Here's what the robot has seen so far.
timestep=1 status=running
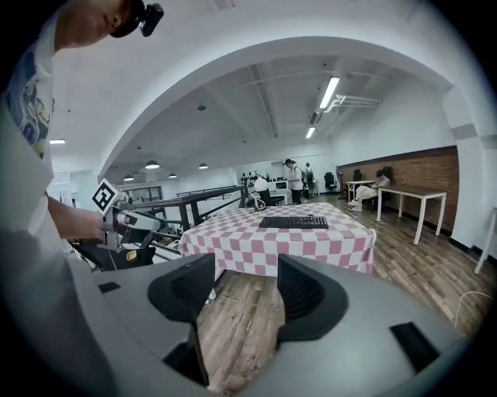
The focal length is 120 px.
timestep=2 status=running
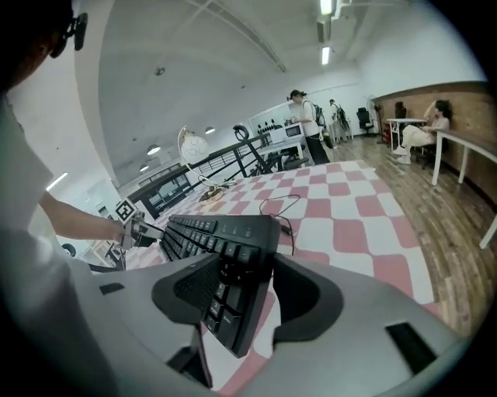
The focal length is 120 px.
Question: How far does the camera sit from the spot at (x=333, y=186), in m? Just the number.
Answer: 0.3

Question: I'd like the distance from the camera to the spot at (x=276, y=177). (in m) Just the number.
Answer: 0.6

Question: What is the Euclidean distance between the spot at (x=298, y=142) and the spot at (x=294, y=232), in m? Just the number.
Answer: 1.8

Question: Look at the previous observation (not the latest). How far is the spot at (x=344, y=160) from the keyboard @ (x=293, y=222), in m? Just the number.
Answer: 5.6

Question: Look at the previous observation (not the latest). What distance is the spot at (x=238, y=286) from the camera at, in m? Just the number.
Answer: 1.1

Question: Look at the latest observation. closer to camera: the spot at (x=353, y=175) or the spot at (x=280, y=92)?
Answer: spot at (x=353, y=175)

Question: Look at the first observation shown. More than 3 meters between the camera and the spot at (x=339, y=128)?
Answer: Yes.

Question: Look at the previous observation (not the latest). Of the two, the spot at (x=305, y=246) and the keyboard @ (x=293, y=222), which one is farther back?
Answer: keyboard @ (x=293, y=222)

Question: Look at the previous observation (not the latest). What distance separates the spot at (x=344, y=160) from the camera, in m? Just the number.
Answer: 4.3

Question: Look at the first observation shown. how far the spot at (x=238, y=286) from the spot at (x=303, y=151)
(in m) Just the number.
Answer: 6.5

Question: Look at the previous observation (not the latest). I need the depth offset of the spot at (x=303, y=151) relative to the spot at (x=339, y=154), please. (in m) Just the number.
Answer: 1.1

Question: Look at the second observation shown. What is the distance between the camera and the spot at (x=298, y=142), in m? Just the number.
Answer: 1.6

